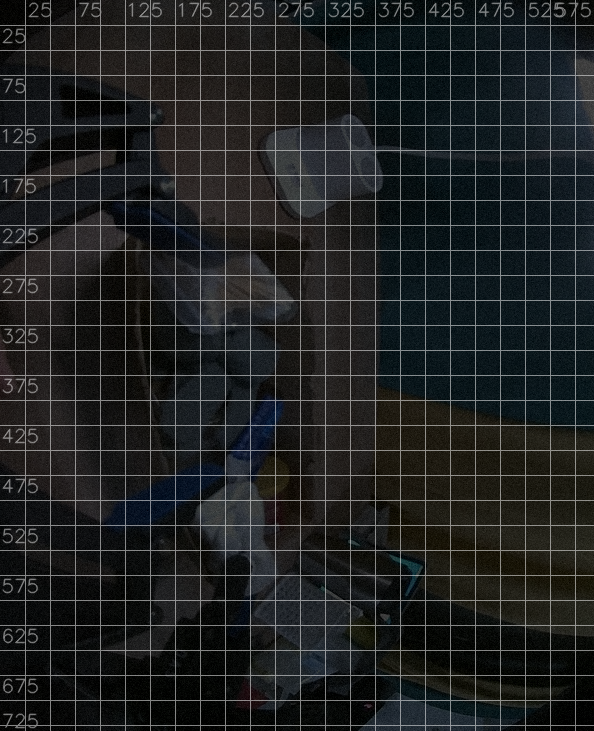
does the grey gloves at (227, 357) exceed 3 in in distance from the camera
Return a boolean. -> True
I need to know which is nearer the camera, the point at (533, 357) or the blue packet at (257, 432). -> The blue packet at (257, 432)
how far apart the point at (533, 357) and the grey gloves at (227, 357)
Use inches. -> 13.9 in
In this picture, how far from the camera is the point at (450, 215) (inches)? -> 12.0 in
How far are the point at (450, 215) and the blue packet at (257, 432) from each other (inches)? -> 14.3 in
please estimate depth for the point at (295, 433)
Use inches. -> 9.1 in
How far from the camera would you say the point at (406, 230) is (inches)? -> 14.2 in
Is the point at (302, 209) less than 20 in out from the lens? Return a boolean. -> True
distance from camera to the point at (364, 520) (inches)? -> 18.5 in
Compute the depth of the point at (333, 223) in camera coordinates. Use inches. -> 12.3 in
